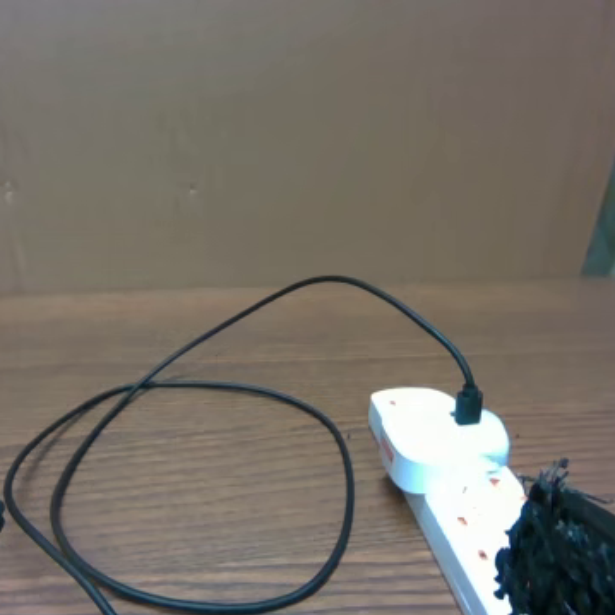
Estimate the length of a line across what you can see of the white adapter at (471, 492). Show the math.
True size ≈ 6.1 cm
Edges: (414, 514), (514, 477)
Apparent size = √((514 - 414)² + (514 - 477)²) = 107 px
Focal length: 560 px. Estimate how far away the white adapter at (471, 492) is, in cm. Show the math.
Depth = focal length · true size / apparent size = 560 · 6.1 / 107 = 31.9 cm
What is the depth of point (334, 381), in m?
0.467
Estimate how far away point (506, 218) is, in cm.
64.1
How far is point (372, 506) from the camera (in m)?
0.340
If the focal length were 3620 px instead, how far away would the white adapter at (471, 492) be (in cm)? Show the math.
Depth = focal length · true size / apparent size = 3620 · 6.1 / 107 = 206.4 cm
